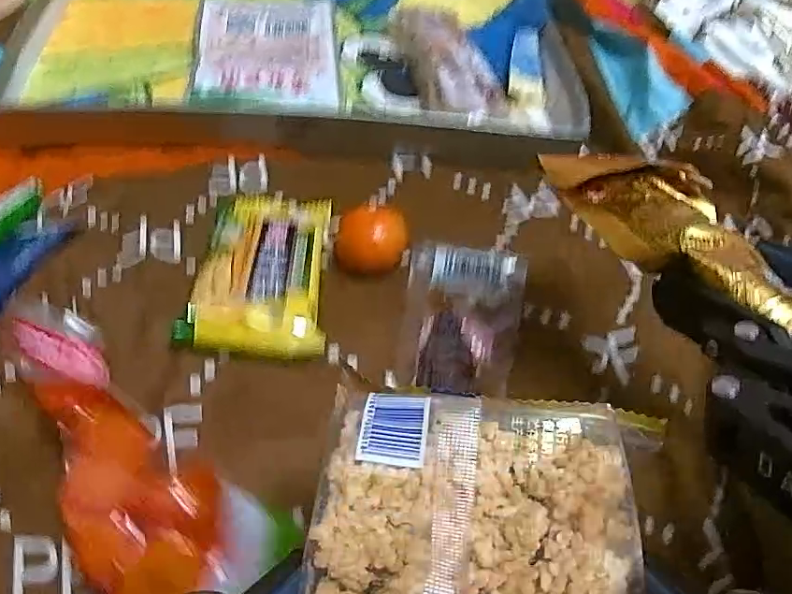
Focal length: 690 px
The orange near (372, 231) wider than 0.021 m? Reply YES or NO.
YES.

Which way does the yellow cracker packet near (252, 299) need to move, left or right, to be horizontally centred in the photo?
Right.

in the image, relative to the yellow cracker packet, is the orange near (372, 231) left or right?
Right.

